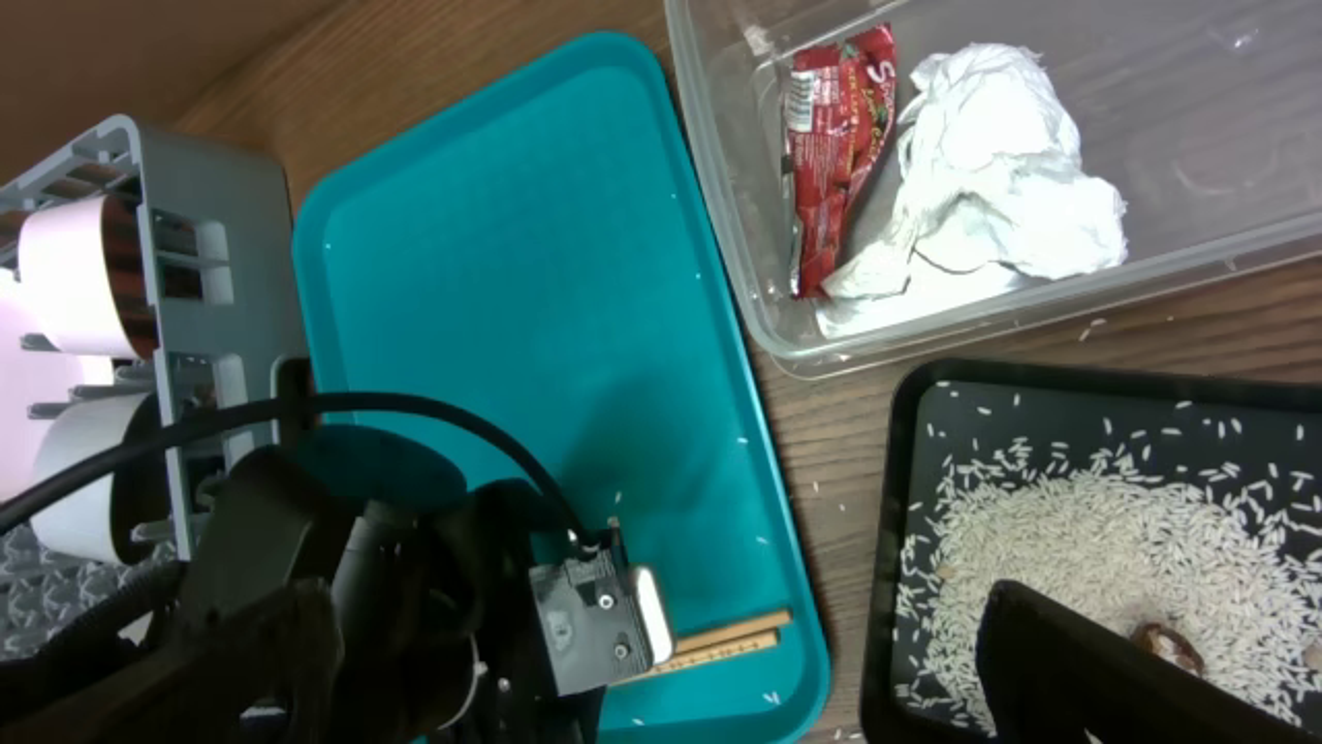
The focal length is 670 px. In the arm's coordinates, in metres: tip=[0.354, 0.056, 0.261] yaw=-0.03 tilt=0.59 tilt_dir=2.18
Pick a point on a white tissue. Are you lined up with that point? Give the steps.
White tissue: at (998, 199)
Spot straight below the gripper: (851, 456)
Error right in the picture: about 0.067 m
Error up in the picture: about 0.118 m
Picture right, in the arm's axes = (cos(yaw), sin(yaw)) = (cos(-0.03), sin(-0.03)) = (1.000, -0.030)
Picture up, in the arm's axes = (-sin(yaw), cos(yaw)) = (0.030, 1.000)
Move = error right * picture right + error up * picture up = 0.067 * (1.000, -0.030) + 0.118 * (0.030, 1.000) = (0.071, 0.116) m
New position = tip + move = (0.354, 0.056) + (0.071, 0.116) = (0.425, 0.172) m
Length of the move = sqrt(0.071^2 + 0.116^2) = 0.136 m
Lined up (within 0.02 m)? 0.136 >= 0.02, so no
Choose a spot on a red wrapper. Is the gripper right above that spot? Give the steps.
Red wrapper: at (841, 73)
Spot straight below the gripper: (851, 456)
Error right in the picture: about -0.001 m
Error up in the picture: about 0.191 m
Picture right, in the arm's axes = (cos(yaw), sin(yaw)) = (cos(-0.03), sin(-0.03)) = (1.000, -0.030)
Picture up, in the arm's axes = (-sin(yaw), cos(yaw)) = (0.030, 1.000)
Move = error right * picture right + error up * picture up = -0.001 * (1.000, -0.030) + 0.191 * (0.030, 1.000) = (0.005, 0.191) m
New position = tip + move = (0.354, 0.056) + (0.005, 0.191) = (0.359, 0.247) m
Length of the move = sqrt(0.005^2 + 0.191^2) = 0.191 m
Lined up (within 0.02 m)? 0.191 >= 0.02, so no
